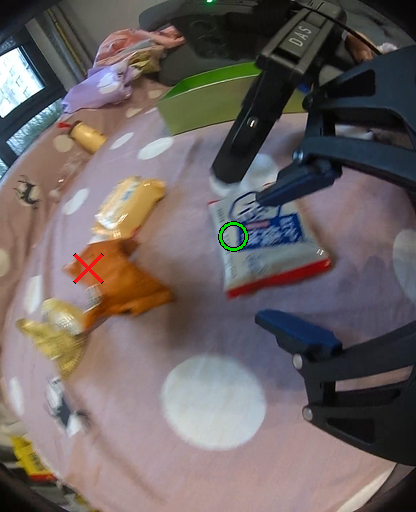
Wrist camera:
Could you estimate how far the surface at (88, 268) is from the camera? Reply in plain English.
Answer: The distance from the camera to the surface at (88, 268) is 119 millimetres.
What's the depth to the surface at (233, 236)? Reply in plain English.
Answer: In this image, the depth of the surface at (233, 236) is roughly 141 millimetres.
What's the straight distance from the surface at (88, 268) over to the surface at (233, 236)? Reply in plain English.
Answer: The distance separating the surface at (88, 268) and the surface at (233, 236) is roughly 107 millimetres.
